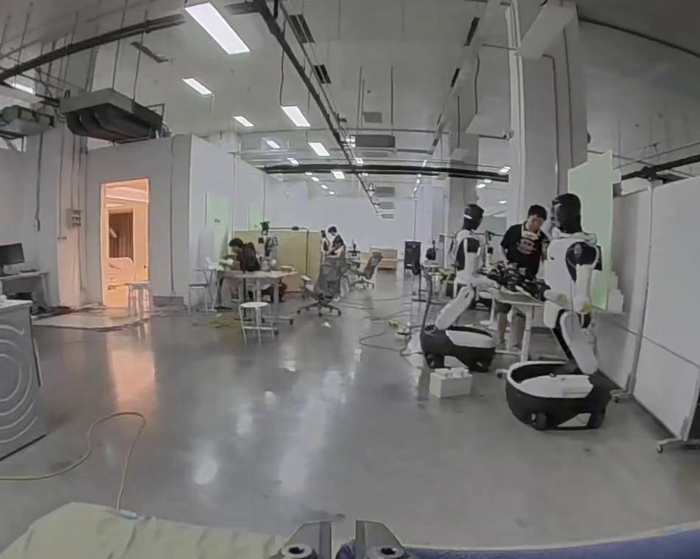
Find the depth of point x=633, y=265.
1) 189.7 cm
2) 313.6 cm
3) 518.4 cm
2)
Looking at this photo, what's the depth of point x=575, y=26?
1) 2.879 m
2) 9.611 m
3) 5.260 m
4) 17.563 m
3)
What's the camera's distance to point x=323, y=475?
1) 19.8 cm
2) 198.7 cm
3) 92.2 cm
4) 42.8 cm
2)
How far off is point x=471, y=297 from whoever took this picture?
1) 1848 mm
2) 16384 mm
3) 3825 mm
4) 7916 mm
3)
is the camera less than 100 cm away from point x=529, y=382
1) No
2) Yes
1)
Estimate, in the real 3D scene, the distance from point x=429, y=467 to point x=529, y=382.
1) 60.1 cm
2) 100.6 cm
2)
